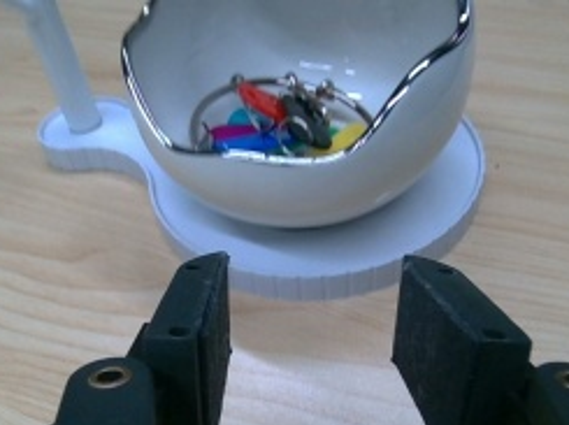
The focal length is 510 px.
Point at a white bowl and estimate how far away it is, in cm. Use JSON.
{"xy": [389, 47], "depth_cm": 22.8}
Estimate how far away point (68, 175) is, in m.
0.297
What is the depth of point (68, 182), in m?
0.292
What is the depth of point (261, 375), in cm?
19.6
